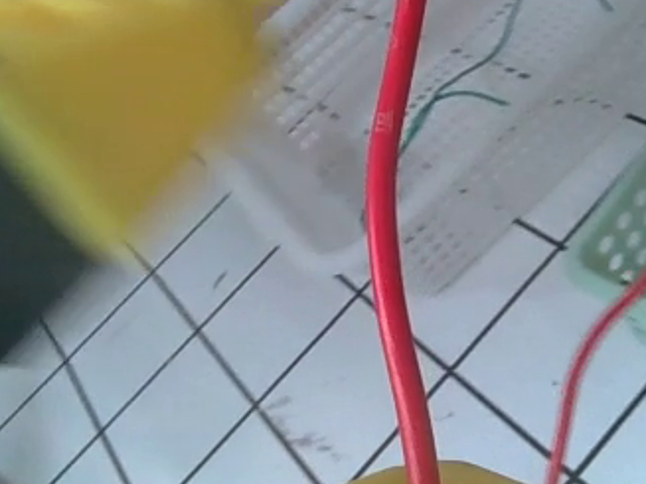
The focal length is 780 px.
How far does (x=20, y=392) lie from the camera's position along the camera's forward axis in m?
0.68

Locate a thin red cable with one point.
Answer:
[378, 162]

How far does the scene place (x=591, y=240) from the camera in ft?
1.15

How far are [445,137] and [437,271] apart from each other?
0.14m

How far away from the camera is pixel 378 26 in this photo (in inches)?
25.32

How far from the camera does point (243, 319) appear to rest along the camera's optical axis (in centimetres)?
57.7

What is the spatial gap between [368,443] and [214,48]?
37.8cm

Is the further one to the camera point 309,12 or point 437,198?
point 309,12

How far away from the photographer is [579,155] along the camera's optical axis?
1.566 ft

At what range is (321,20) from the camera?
60.5 centimetres

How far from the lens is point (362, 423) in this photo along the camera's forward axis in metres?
0.47

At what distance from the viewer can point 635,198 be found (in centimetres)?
35.9

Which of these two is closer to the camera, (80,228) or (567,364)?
(80,228)

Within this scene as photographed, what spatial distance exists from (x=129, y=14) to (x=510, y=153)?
0.34 metres

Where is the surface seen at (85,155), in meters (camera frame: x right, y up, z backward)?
(-0.031, 0.011, -0.106)

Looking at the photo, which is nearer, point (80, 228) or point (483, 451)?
point (80, 228)

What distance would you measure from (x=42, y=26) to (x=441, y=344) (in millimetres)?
385

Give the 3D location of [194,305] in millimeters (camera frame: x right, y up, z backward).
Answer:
(-97, -48, -619)
